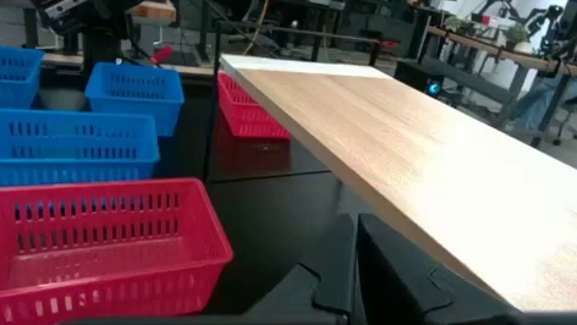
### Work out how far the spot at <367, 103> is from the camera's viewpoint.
35.7 centimetres

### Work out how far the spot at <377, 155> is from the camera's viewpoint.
24.6 centimetres

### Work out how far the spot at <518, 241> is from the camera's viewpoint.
18.3 centimetres

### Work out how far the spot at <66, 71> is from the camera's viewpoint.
70.7 centimetres

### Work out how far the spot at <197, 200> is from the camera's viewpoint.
35.3 centimetres

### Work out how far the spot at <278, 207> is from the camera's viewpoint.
44.7 centimetres

